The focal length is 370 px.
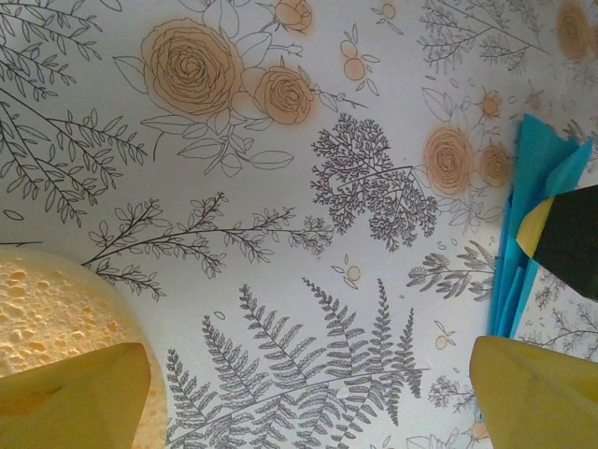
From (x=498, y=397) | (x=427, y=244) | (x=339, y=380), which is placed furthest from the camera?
(x=427, y=244)

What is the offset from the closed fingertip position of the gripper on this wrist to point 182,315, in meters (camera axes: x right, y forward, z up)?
(-0.049, 0.050, -0.001)

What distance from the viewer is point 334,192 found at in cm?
17.6

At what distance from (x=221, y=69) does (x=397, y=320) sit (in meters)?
0.15

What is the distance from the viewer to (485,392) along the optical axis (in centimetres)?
8.7

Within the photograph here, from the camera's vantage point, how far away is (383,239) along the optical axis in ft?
0.62

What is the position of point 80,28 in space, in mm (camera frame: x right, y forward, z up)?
(-80, 130, 71)

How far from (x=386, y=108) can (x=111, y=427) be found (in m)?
0.18

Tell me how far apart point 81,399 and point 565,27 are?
360 millimetres

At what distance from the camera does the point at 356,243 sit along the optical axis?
0.18 metres

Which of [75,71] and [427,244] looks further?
[427,244]

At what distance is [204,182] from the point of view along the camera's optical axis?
5.85 inches

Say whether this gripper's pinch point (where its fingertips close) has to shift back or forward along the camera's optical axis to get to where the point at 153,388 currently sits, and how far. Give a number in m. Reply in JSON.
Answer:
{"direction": "forward", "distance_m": 0.040}

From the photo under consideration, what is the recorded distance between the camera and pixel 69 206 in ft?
0.42

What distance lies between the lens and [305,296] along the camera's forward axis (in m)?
0.17

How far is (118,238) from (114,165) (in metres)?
0.03

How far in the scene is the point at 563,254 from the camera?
0.18 meters

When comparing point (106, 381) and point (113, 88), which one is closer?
point (106, 381)

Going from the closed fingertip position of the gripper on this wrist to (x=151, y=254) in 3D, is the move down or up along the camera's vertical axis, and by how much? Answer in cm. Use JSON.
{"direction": "up", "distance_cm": 2.3}

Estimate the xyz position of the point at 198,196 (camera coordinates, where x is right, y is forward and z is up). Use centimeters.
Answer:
(-4.2, 14.7, 1.1)

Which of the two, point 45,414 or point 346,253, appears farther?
point 346,253

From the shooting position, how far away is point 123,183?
0.14 metres

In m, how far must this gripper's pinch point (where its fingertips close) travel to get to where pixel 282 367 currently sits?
0.07

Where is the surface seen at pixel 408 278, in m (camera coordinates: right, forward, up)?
(0.057, 0.196, -0.029)

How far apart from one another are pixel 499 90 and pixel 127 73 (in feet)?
0.72

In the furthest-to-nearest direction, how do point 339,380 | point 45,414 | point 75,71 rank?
point 339,380, point 75,71, point 45,414

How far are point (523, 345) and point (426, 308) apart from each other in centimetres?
12.2
